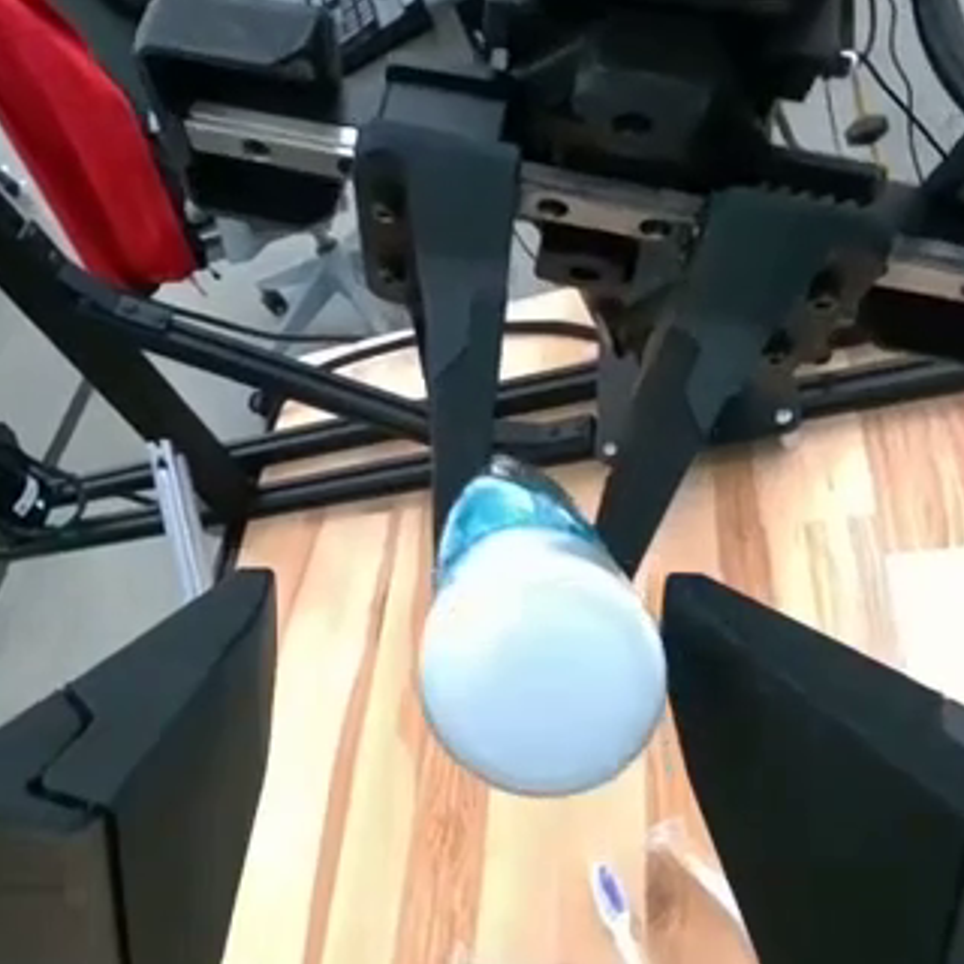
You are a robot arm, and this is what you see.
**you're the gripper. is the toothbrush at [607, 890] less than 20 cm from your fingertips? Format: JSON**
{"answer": false}

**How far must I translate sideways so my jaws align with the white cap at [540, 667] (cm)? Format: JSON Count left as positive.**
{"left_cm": -0.4}

